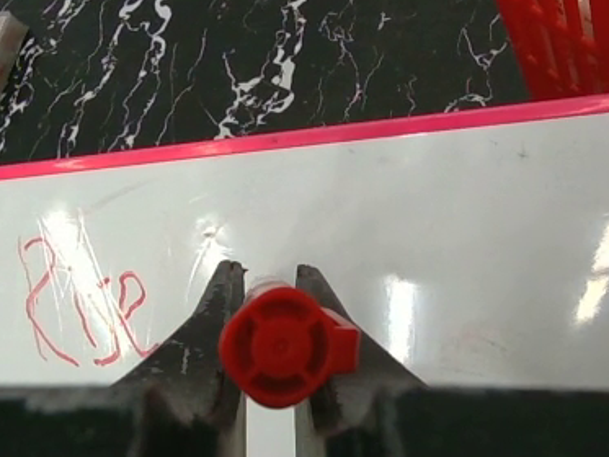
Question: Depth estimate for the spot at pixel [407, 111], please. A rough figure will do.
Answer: 44 cm

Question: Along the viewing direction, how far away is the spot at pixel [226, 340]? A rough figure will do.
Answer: 8 cm

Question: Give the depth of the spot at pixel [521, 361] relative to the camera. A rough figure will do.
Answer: 22 cm

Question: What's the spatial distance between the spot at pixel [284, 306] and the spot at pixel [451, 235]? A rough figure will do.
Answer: 14 cm

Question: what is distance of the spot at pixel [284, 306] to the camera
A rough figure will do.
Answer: 8 cm

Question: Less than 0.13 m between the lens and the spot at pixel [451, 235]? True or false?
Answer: False

